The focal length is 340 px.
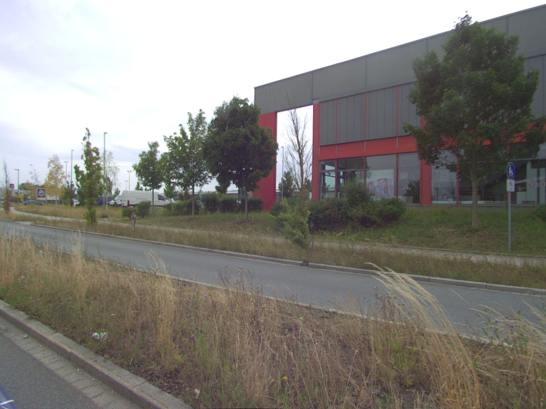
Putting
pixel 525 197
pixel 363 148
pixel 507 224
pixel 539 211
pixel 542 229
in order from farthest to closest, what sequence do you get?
pixel 363 148
pixel 525 197
pixel 539 211
pixel 507 224
pixel 542 229

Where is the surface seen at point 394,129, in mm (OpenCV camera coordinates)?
(8169, -4975, 23673)

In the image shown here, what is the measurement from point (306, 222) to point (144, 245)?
696cm

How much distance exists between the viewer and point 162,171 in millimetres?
24831

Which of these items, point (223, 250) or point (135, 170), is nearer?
point (223, 250)

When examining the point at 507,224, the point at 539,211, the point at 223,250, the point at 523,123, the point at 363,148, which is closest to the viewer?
the point at 223,250

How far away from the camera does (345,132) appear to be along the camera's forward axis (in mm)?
25749

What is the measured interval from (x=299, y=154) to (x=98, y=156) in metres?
14.7

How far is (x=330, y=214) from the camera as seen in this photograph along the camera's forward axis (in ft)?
57.2

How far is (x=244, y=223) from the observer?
21.8 m

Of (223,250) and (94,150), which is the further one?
(94,150)

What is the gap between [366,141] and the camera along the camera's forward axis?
24901mm

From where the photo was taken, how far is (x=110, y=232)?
17.1 meters

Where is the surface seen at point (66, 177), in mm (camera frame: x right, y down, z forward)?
(-26658, -3419, 42195)

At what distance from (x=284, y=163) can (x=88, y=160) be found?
14.4 m

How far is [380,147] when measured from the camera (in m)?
24.3

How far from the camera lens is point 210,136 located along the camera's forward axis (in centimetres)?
2033

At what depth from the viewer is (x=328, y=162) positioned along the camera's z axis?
87.4ft

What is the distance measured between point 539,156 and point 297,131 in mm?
15192

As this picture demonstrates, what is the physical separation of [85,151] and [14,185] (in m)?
17.6

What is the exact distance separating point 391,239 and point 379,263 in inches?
291

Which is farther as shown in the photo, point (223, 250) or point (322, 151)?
point (322, 151)

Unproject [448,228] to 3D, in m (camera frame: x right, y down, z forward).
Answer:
(7.92, 1.08, 16.07)
